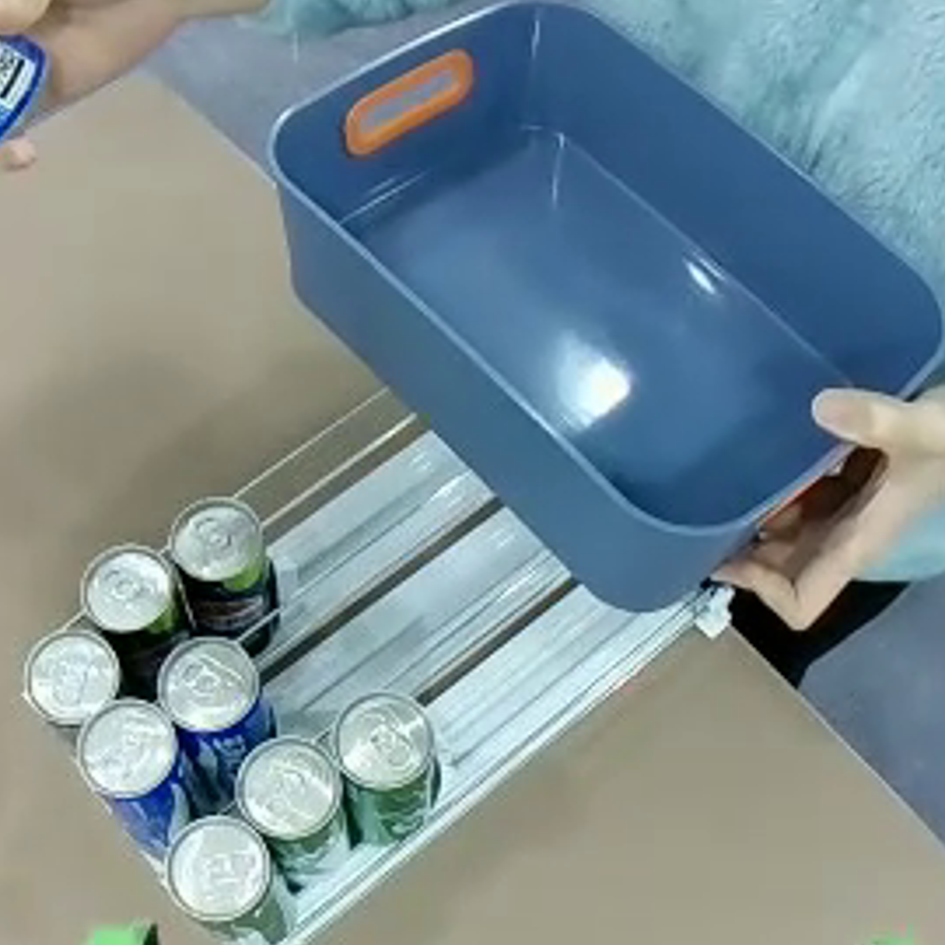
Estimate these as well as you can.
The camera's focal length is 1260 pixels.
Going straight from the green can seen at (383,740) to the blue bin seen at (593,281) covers 25.8cm.
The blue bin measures 28.6cm across.
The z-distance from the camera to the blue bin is 63.7cm.
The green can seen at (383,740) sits 61.9cm from the camera.
